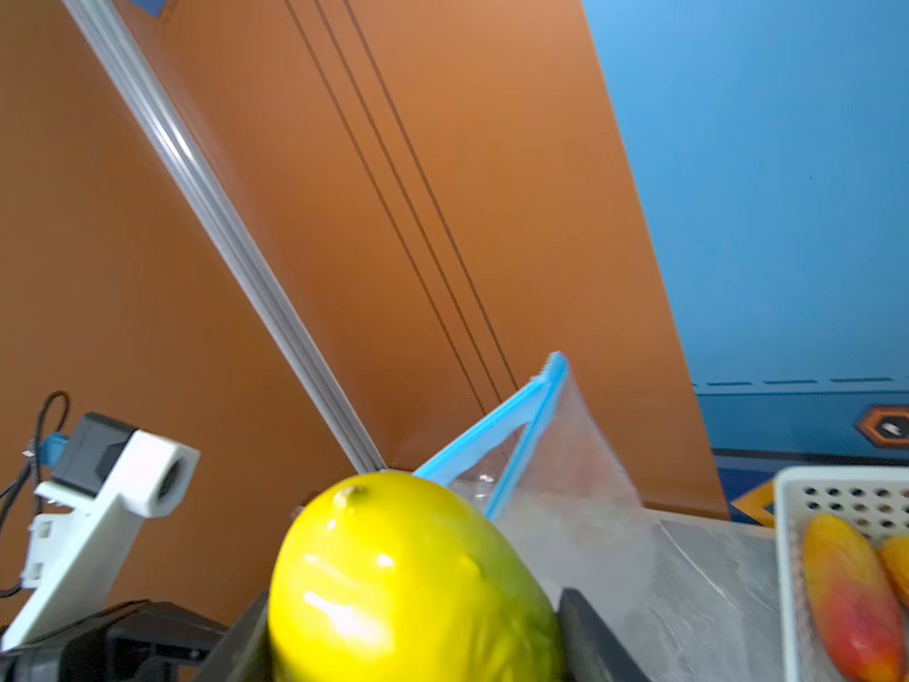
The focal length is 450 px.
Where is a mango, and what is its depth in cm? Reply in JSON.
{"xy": [856, 610], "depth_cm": 33.1}
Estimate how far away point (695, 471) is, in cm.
50.5
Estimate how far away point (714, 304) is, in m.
0.403
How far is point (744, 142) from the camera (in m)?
0.331
